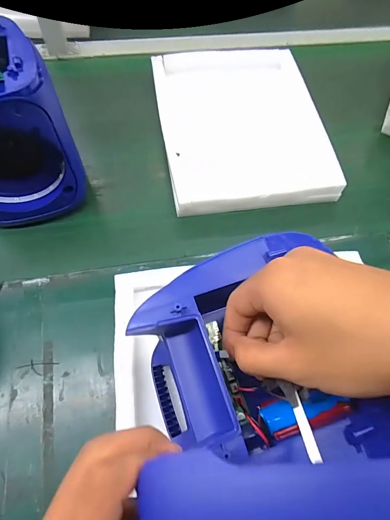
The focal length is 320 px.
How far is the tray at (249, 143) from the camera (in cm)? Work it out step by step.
Edges: (152, 57), (338, 198)
Actual size: about 44.4 cm
Size in the image = sqrt((338 - 152)^2 + (198 - 57)^2) = 233 px
Distance = focal length * actual size / size in the image = 320 * 44.4 / 233 = 61.0 cm
